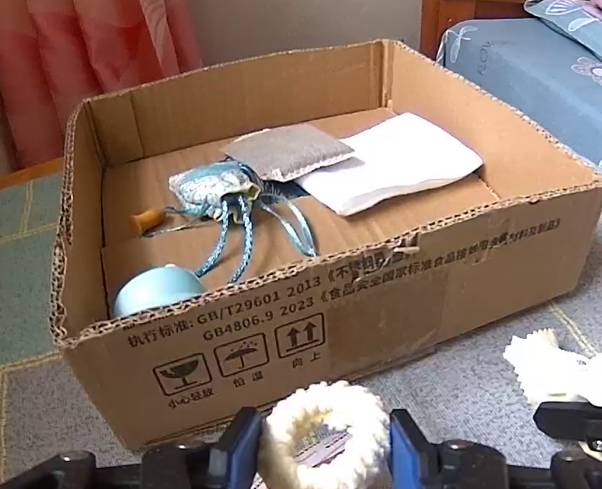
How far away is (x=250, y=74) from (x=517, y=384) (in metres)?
0.29

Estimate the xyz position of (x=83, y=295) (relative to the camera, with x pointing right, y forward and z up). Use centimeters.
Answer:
(-9.5, 21.4, -2.0)

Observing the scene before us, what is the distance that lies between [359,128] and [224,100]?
0.11m

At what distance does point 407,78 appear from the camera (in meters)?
0.39

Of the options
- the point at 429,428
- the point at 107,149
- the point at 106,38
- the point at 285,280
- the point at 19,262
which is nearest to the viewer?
the point at 285,280

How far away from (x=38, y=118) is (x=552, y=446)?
0.79m

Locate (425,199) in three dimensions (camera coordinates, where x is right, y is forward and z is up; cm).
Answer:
(7.6, 31.3, 2.8)

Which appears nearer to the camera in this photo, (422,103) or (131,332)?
(131,332)

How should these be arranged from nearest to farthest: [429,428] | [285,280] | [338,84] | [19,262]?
[285,280] → [429,428] → [19,262] → [338,84]

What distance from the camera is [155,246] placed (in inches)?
11.59

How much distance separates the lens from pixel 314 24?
1.22 meters

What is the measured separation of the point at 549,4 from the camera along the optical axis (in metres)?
1.05

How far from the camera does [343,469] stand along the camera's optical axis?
5.03 inches

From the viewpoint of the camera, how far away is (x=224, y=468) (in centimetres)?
10.0

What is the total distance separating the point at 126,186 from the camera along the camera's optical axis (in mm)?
356

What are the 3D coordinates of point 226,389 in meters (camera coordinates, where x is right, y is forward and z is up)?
(-0.030, 0.206, -0.058)

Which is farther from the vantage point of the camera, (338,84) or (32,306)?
(338,84)

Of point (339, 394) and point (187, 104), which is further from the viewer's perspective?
point (187, 104)

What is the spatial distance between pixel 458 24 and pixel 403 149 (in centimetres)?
91.3

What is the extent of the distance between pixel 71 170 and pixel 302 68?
0.671 feet

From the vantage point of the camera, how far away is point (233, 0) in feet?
3.67

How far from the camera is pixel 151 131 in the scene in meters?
0.38

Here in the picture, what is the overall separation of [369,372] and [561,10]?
3.752 feet
